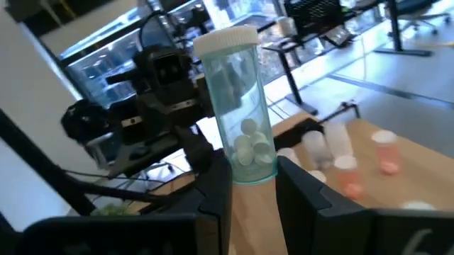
**Question:** i want the white cap at (234, 36) where the bottle at (225, 47) is. how far left/right, up/down and forward/back in camera terms?
**Answer:** left by 3 mm, then down by 4 mm, then forward by 0 mm

**Question:** Is the bottle at (225, 47) more than 50 mm wide from edge to edge?
[A] Yes
[B] No
**Answer:** [B] No

